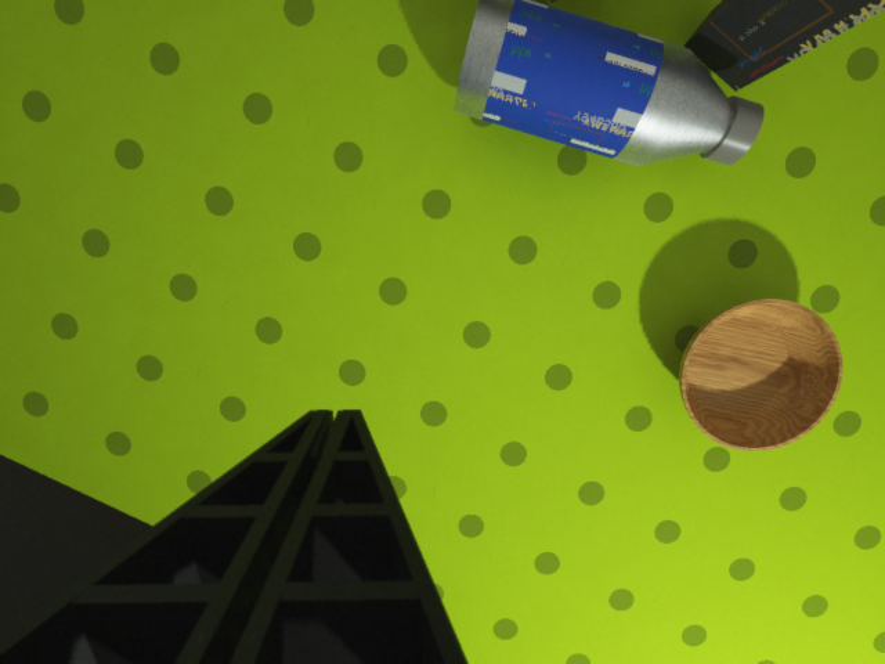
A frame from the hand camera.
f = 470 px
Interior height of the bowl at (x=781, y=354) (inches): 1
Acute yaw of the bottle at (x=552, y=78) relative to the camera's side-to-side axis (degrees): 16
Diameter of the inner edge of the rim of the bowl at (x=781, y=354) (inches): 3
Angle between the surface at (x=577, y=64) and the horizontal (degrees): 3
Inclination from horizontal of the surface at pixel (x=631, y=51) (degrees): 23
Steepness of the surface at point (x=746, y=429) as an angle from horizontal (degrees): 59
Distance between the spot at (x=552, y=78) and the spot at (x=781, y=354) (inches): 8
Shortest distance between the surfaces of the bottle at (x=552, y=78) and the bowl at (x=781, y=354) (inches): 3
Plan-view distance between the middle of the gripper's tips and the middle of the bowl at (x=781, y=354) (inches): 8
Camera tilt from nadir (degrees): 10
